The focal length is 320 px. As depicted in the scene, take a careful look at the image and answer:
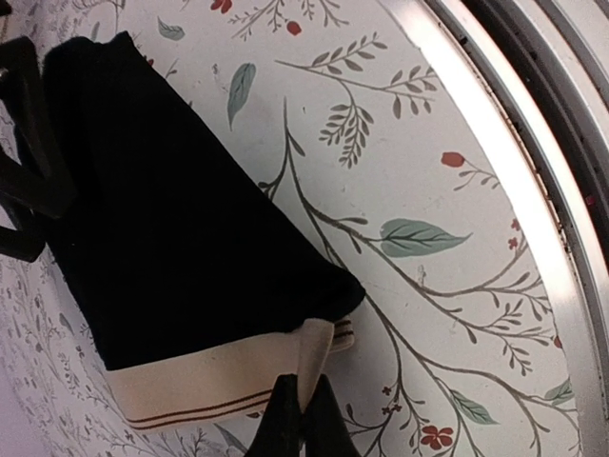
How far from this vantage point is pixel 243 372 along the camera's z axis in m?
0.130

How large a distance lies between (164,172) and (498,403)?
18.8 cm

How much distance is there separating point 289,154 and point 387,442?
5.48 inches

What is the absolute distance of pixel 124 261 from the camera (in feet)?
0.484

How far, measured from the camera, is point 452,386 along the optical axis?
11.4 cm

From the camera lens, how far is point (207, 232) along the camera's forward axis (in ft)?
0.470

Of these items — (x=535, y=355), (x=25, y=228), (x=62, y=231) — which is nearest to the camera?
(x=535, y=355)

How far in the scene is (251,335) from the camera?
0.133m

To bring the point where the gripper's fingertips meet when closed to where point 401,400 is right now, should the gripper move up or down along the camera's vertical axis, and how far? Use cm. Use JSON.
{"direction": "down", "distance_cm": 2.5}

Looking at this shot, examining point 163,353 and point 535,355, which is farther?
point 163,353

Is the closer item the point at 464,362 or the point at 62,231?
the point at 464,362

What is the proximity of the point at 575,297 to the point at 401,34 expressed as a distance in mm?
124

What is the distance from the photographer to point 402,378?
12.2 centimetres

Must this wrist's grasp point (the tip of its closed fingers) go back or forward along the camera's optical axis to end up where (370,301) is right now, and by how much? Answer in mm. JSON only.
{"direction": "forward", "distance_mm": 31}

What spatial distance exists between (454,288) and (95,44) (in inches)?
10.07

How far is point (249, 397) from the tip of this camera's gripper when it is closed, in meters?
0.049

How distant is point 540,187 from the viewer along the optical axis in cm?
10.1

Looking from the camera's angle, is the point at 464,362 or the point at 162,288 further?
the point at 162,288

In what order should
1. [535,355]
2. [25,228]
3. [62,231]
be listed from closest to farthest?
[535,355], [25,228], [62,231]

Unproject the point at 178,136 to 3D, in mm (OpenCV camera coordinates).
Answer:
(-61, -43, 149)

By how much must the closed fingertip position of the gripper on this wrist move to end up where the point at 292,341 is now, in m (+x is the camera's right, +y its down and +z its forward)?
(-0.004, -0.003, 0.035)

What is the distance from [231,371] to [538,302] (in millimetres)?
130

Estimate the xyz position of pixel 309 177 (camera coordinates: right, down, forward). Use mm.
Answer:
(3, -19, 129)

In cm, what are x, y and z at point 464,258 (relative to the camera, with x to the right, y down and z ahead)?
(6.0, 1.3, 11.0)

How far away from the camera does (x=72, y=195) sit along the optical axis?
0.365 ft

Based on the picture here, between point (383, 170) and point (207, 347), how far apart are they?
0.105m

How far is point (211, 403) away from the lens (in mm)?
126
